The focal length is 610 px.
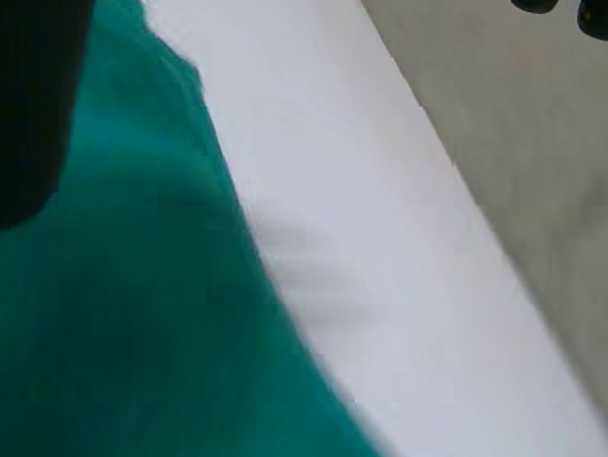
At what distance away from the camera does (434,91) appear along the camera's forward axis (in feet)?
2.226

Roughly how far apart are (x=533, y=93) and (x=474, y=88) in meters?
0.067

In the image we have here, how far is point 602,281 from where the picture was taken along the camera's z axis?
0.557 metres

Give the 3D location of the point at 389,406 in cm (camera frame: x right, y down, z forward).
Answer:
(5.2, 10.6, 37.1)

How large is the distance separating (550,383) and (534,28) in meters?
0.356

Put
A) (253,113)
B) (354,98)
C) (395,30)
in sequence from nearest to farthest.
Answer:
1. (253,113)
2. (354,98)
3. (395,30)

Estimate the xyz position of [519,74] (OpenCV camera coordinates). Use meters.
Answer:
(0.227, -0.162, 0.617)

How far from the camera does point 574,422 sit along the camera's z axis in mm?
515

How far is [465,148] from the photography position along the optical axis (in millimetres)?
650

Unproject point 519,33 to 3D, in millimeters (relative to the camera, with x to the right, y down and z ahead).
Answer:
(230, -208, 619)

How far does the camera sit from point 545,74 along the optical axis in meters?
0.599

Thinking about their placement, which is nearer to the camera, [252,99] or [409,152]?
[252,99]

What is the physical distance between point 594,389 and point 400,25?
17.80 inches

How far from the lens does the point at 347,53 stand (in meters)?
0.615

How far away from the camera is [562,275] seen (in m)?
0.580

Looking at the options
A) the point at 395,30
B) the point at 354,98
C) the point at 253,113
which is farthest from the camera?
the point at 395,30

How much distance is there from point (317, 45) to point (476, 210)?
235 millimetres

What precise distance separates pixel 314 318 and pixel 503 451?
178 millimetres

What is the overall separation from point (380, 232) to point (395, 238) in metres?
0.018

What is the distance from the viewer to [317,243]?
1.328 feet

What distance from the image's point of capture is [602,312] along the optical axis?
0.556 metres

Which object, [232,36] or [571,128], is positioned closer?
[232,36]

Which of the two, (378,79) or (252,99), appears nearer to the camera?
(252,99)
